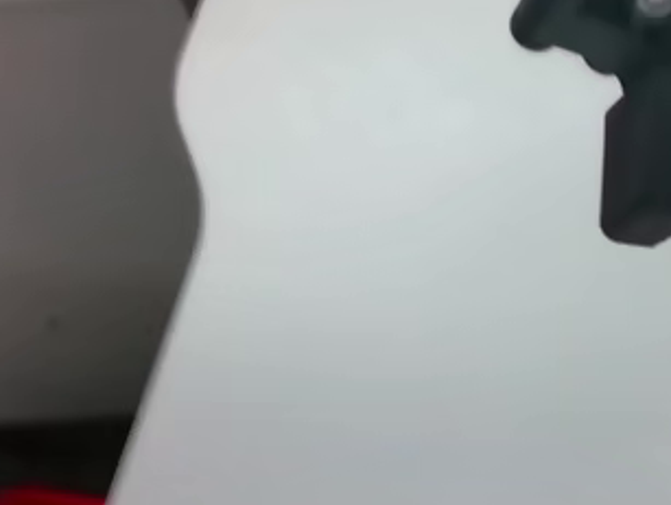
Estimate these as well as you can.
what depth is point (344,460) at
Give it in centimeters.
Close to 32.2 centimeters.
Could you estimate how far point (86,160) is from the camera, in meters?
It's about 0.773 meters away.
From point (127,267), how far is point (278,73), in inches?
I'd say 19.0 inches.
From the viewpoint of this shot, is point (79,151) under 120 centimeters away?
yes
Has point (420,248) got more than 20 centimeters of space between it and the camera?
yes
